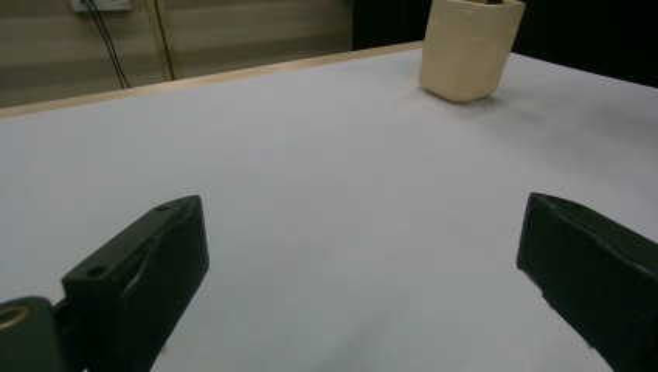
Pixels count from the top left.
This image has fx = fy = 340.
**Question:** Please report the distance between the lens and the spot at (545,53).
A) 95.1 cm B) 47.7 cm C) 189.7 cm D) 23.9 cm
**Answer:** A)

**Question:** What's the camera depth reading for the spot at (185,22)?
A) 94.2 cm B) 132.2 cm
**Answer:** B)

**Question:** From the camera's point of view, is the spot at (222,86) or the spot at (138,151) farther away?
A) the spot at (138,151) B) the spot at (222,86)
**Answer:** B)

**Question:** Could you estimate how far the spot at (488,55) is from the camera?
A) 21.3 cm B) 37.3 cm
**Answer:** B)

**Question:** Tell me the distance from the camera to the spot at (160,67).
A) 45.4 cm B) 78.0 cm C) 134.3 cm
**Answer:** C)

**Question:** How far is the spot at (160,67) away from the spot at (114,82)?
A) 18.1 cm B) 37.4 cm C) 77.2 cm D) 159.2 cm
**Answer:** A)

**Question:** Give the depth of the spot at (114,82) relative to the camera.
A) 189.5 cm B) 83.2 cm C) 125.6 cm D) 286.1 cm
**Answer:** C)

